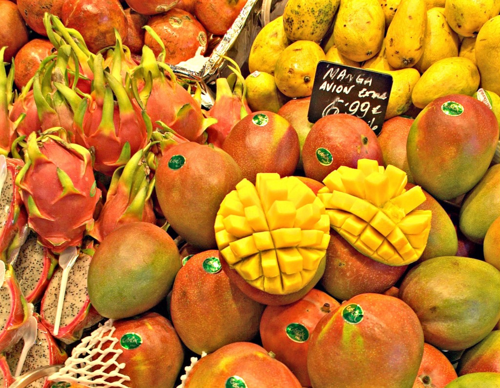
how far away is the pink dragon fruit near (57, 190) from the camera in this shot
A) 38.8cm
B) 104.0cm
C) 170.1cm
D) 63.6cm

D

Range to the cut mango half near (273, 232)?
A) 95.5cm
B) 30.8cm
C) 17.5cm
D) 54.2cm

D

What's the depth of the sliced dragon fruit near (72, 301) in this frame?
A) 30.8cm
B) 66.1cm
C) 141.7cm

B

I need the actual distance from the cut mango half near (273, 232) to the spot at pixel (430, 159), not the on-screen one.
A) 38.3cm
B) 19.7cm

B

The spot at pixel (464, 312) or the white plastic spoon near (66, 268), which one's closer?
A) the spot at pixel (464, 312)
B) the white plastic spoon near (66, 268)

A

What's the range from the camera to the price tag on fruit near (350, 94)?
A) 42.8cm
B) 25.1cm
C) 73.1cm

C

